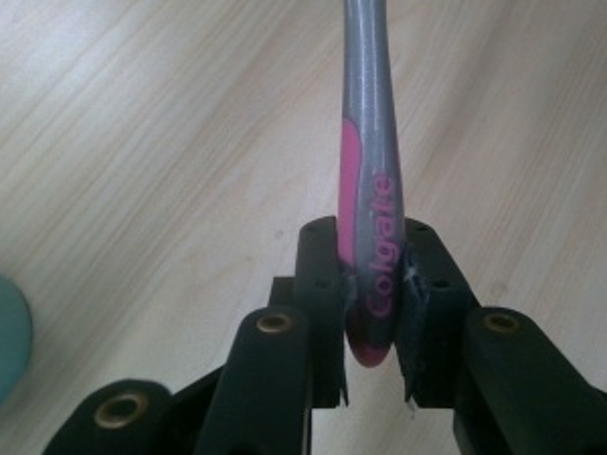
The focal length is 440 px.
* **distance between point (490, 360) and the toothbrush at (371, 174):** 39mm
* **the toothbrush at (371, 174) vs point (132, 126) closest:** the toothbrush at (371, 174)
* **deeper object, point (442, 314) vs point (152, 152):** point (152, 152)
* **viewer distance to point (199, 63):** 211mm
* **less depth (point (490, 360) vs point (597, 57)):** point (490, 360)
* **point (152, 152)–point (132, 126) distance:** 18mm
